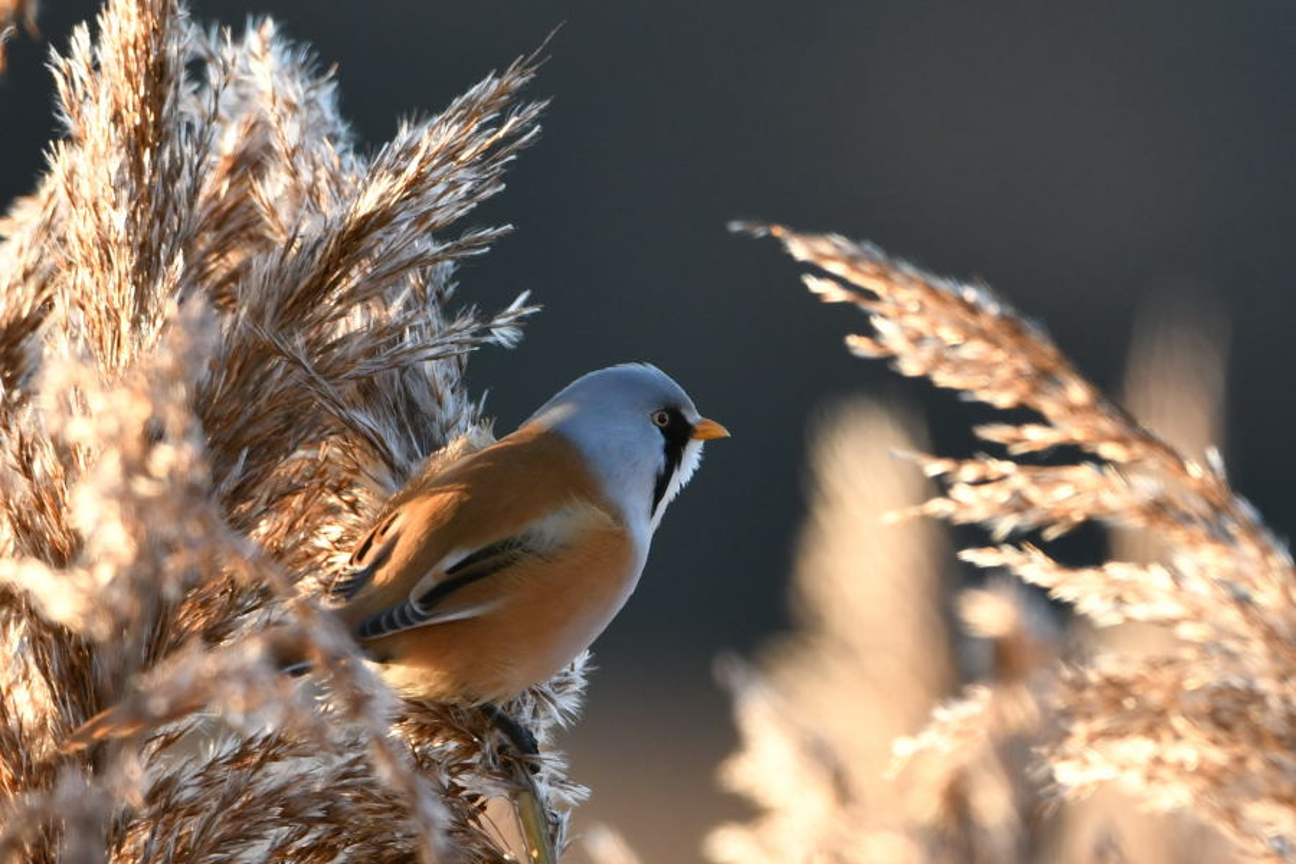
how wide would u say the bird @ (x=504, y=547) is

4.8 cm

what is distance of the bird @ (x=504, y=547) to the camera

48.3 cm

